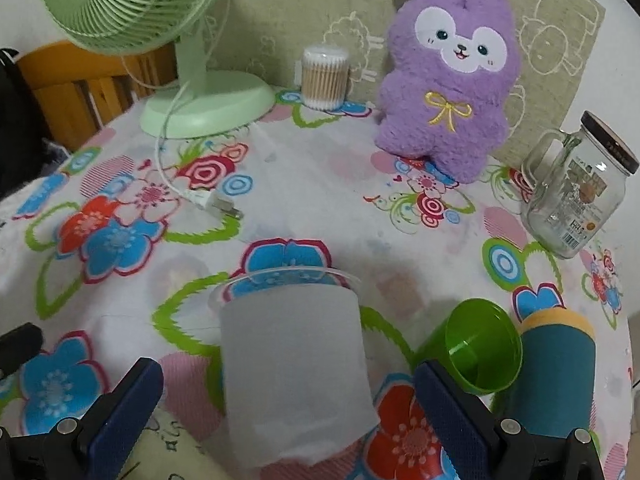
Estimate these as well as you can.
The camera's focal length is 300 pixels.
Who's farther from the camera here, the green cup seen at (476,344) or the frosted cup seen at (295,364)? The green cup
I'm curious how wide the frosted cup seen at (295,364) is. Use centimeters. 5.7 cm
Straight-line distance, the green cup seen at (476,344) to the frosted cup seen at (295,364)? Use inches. 4.8 in
